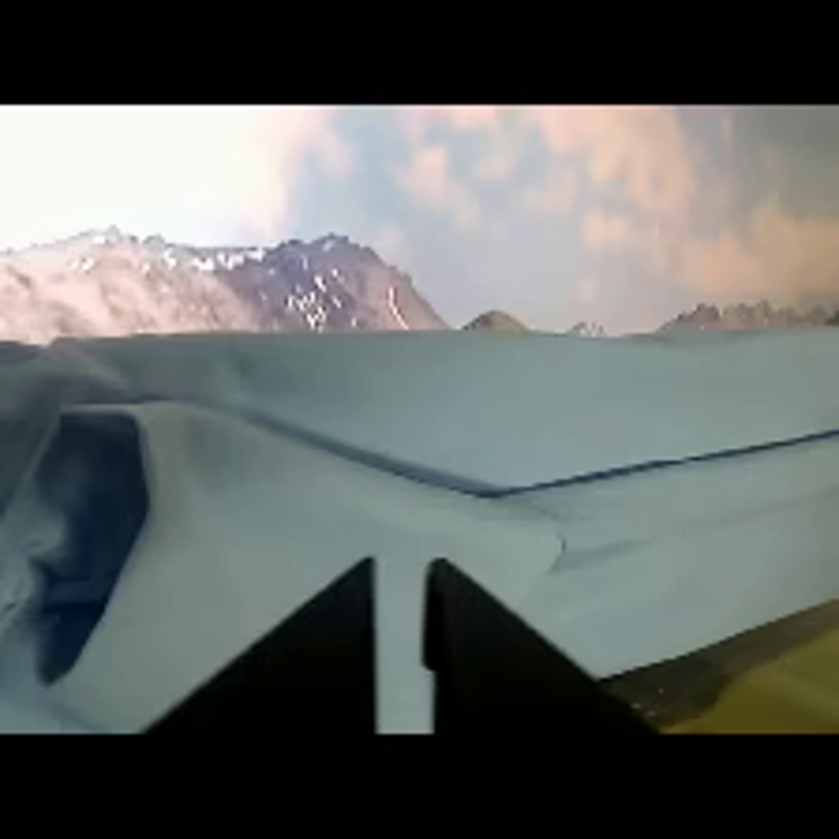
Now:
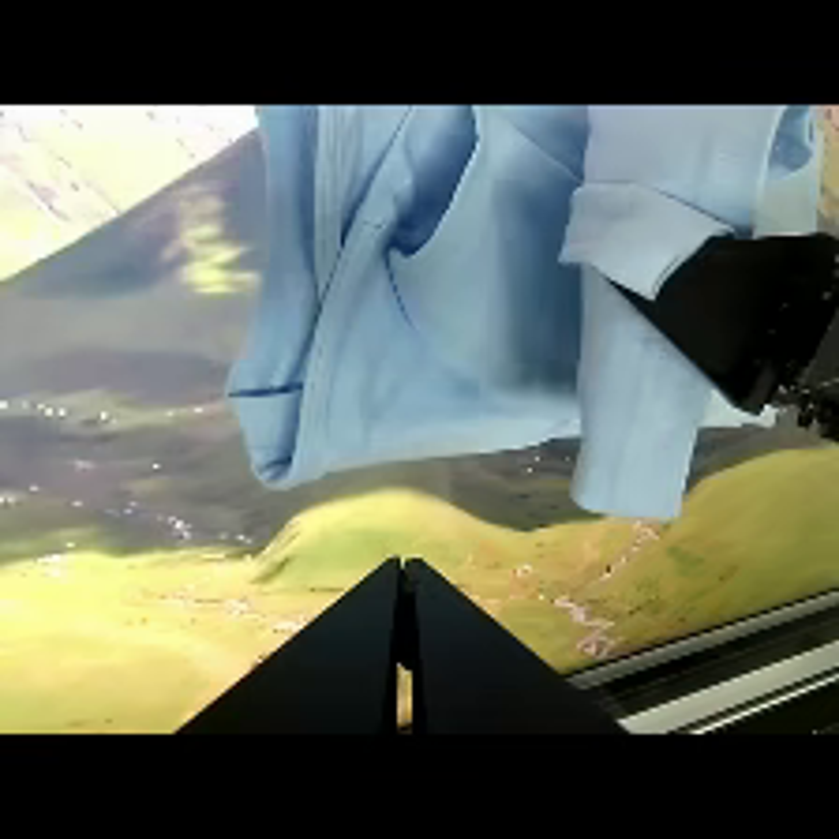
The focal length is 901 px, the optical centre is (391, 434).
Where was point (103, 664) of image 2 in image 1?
out of view
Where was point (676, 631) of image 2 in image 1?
out of view
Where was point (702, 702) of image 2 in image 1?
out of view
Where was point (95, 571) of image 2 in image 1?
out of view
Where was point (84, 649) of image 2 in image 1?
out of view
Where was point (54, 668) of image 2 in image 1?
out of view
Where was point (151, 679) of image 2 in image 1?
out of view
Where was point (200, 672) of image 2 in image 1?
out of view
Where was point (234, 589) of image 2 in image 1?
out of view
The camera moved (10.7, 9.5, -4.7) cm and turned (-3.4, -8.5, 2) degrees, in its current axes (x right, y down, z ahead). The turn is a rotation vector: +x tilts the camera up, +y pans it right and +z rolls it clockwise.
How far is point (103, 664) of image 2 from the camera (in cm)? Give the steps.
In image 1: out of view, so can't triangulate
Depth by eye ≈ 41.1 cm
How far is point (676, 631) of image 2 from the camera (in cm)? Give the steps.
In image 1: out of view, so can't triangulate
Depth by eye ≈ 60.3 cm
